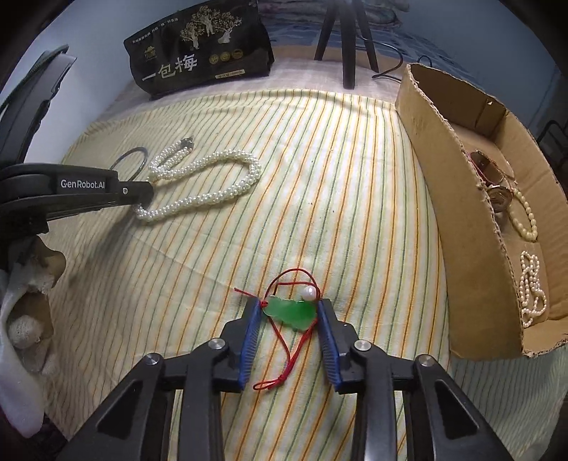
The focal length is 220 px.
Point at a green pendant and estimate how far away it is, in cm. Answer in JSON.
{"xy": [298, 314], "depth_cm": 11.6}
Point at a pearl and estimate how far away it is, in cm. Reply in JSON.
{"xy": [308, 293], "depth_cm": 11.9}
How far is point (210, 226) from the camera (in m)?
0.145
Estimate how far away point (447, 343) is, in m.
0.099
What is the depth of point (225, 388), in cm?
6.0
